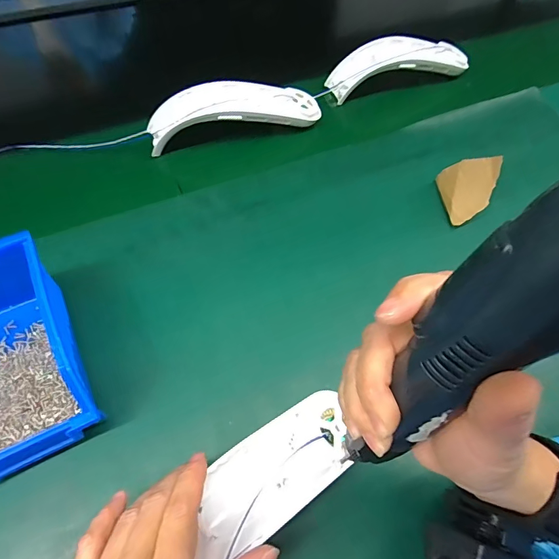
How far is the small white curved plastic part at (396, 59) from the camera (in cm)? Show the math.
Edges: (324, 87), (464, 52)
True size ≈ 18.7 cm
Size in pixels = sqrt((464 - 324)^2 + (87 - 52)^2) = 144 px
Focal length ≈ 390 px
Distance = focal length * true size / size in pixels = 390 * 18.7 / 144 = 50.6 cm
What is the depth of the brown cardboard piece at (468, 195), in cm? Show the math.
Edges: (464, 159), (463, 224)
True size ≈ 6.5 cm
Size in pixels = sqrt((464 - 463)^2 + (224 - 159)^2) = 65 px
Distance = focal length * true size / size in pixels = 390 * 6.5 / 65 = 39.0 cm
